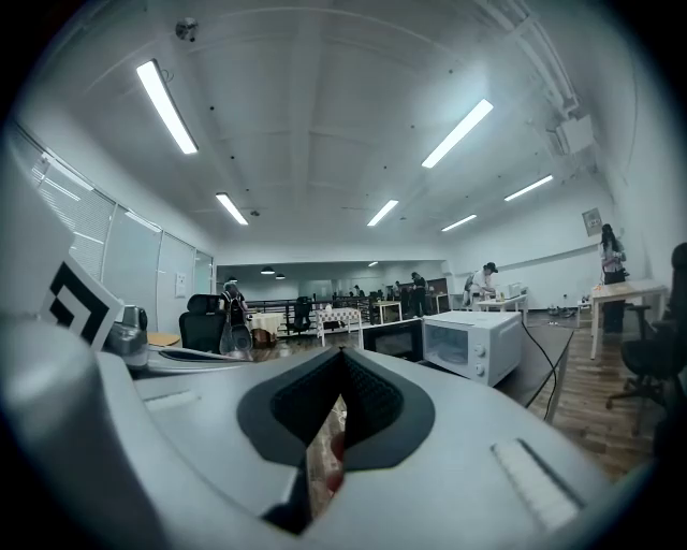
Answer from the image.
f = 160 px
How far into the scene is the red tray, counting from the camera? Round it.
There isn't a red tray in this view.

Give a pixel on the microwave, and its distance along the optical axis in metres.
x=472, y=345, 0.5 metres

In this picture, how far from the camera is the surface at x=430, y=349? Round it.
0.8 metres

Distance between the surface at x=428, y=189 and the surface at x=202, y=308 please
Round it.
4.7 metres

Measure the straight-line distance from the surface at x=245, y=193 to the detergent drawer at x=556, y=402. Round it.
I don't see the detergent drawer anywhere in the frame.

